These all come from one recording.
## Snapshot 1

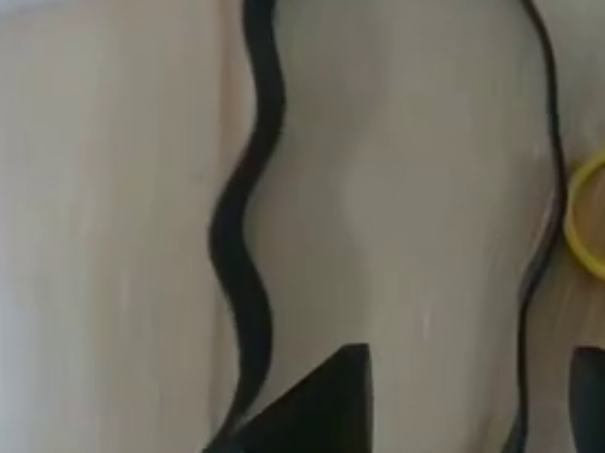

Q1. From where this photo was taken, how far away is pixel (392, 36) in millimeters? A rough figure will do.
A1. 134

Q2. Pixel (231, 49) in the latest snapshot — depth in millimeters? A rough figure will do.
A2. 145

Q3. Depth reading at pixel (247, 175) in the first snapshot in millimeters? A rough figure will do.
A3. 149

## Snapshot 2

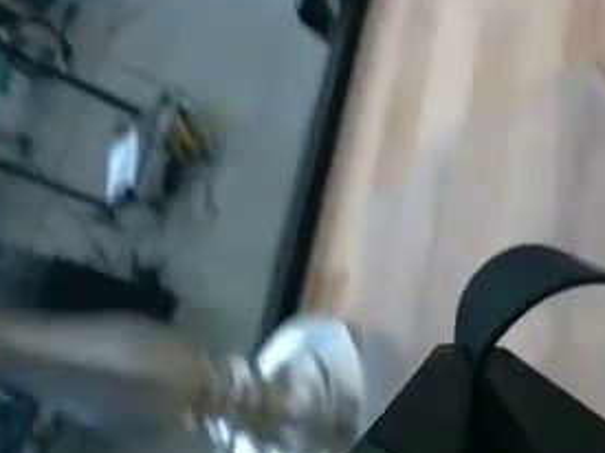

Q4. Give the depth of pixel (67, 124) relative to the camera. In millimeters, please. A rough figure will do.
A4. 4638

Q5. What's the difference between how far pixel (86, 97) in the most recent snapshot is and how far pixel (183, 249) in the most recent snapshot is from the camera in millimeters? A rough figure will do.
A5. 1584

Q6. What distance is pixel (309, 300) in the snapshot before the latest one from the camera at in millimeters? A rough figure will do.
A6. 149

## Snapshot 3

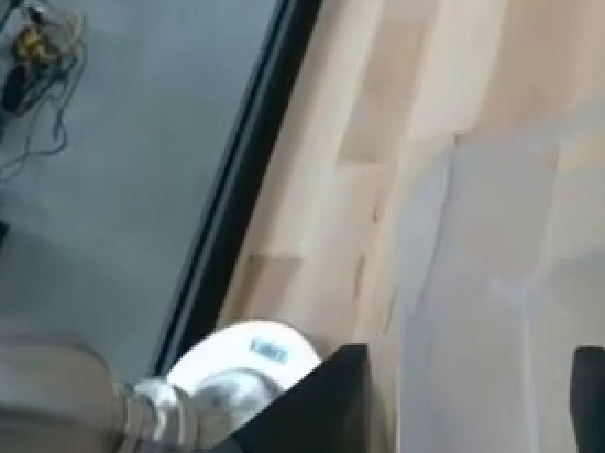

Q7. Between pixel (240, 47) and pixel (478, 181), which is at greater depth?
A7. pixel (240, 47)

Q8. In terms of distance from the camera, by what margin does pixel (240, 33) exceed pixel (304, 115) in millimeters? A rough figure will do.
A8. 1725

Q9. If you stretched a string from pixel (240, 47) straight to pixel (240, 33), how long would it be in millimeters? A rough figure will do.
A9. 53

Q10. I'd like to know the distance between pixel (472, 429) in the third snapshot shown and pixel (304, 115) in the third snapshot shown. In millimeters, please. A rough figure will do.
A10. 223

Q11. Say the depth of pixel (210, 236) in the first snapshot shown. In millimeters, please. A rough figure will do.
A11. 154

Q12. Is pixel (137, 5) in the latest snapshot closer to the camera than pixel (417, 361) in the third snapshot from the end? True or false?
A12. false

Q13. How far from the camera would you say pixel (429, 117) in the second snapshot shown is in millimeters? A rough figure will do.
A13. 483

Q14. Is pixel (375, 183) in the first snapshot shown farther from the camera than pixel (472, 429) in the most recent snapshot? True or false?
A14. false

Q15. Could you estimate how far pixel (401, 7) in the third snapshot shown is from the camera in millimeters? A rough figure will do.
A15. 416

